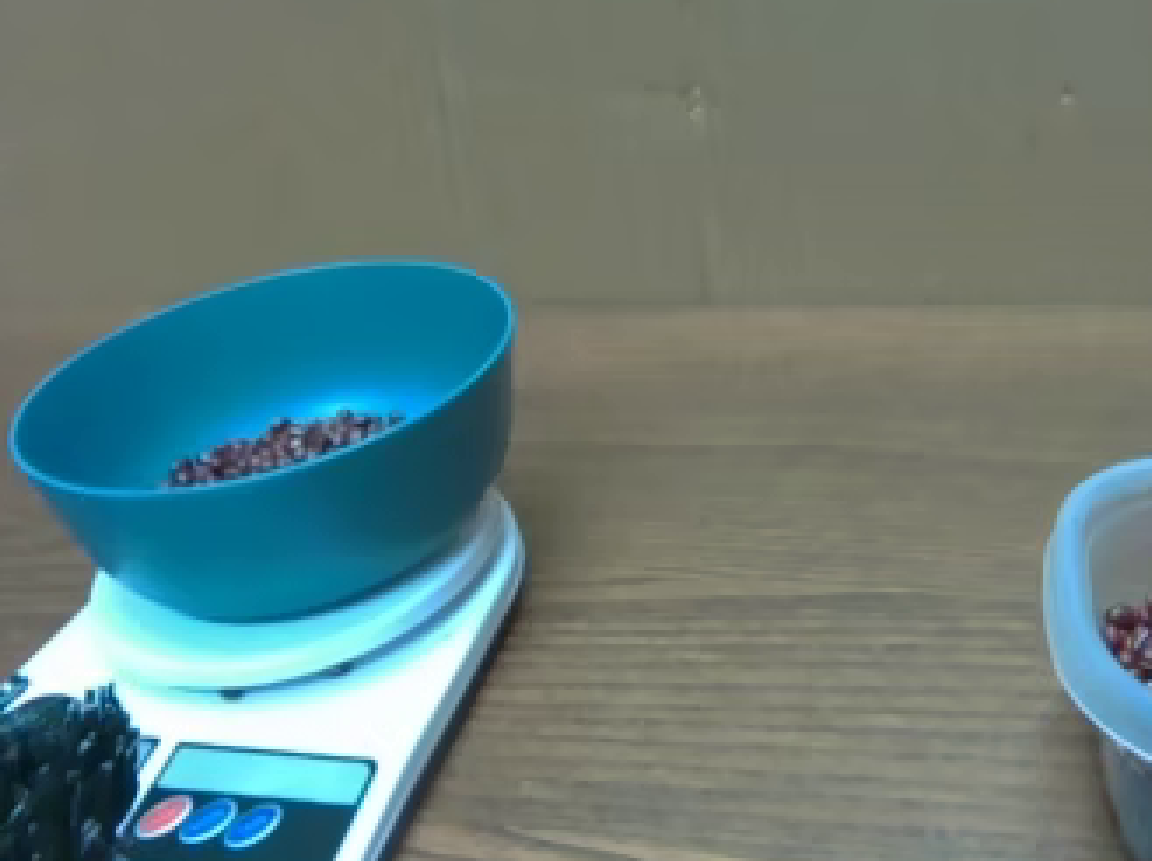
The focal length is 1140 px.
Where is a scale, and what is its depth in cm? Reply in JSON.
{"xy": [292, 712], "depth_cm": 34.4}
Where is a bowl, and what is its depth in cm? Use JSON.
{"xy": [299, 344], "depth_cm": 46.2}
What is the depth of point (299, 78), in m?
0.661
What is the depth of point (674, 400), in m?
0.552
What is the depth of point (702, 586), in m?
0.416
